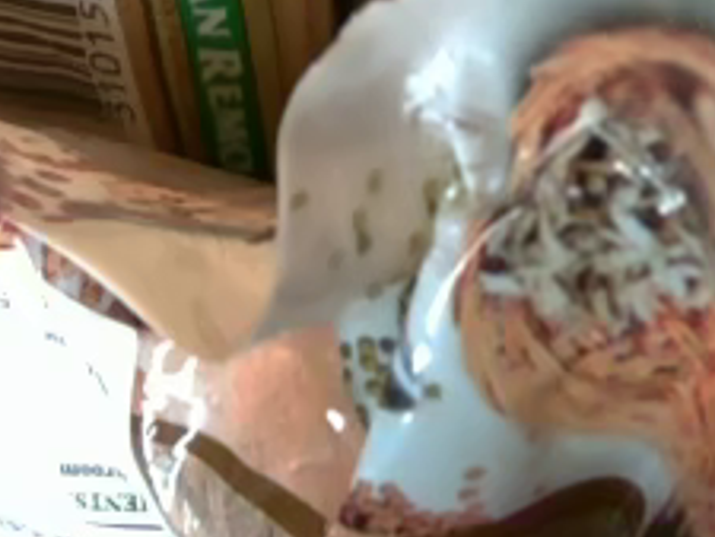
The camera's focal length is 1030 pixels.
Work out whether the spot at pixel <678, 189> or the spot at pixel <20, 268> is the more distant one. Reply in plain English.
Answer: It would be the spot at pixel <20, 268>.
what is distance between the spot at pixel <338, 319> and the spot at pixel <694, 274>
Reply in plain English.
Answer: About 3.3 cm apart.
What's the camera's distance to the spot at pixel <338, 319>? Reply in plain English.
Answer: Estimated at 9.3 cm.
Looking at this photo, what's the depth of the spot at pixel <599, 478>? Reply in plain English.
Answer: Approximately 8.3 cm.
